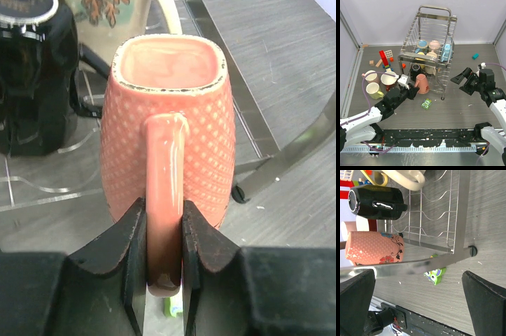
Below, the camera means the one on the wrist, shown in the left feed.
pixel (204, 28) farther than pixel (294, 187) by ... 8.4 cm.
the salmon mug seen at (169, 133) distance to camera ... 11.8 cm.
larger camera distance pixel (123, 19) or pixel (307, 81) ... Pixel (307, 81).
